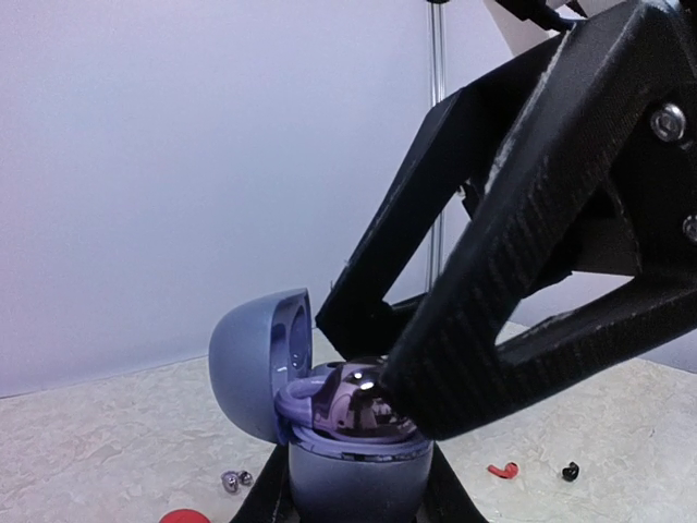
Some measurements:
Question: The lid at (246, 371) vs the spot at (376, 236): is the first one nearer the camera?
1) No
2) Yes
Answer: 2

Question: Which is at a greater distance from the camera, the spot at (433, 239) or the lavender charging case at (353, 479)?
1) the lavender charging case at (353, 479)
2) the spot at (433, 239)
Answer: 2

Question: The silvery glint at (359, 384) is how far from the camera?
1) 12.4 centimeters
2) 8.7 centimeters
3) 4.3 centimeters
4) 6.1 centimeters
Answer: 4

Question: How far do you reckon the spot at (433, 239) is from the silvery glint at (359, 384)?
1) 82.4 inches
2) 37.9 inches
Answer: 2

